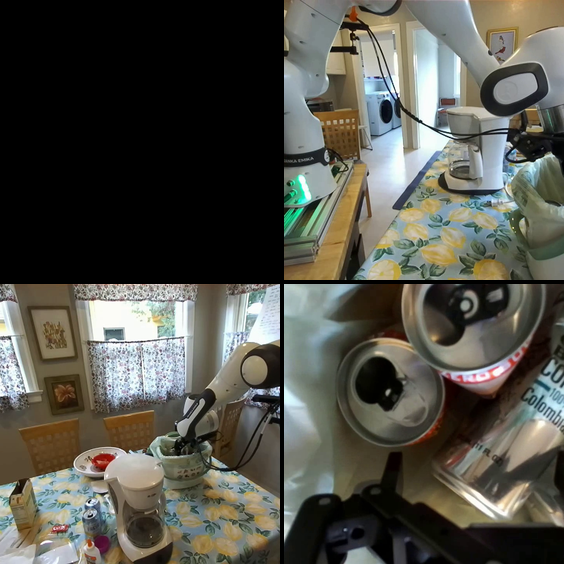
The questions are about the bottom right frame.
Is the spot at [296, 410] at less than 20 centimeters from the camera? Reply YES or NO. YES
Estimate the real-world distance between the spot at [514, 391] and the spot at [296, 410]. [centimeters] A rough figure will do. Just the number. 10
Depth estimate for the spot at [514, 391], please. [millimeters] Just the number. 147
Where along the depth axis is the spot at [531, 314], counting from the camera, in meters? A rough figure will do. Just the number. 0.10
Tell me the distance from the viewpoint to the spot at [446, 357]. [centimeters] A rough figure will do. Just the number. 11
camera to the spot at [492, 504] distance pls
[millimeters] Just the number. 145
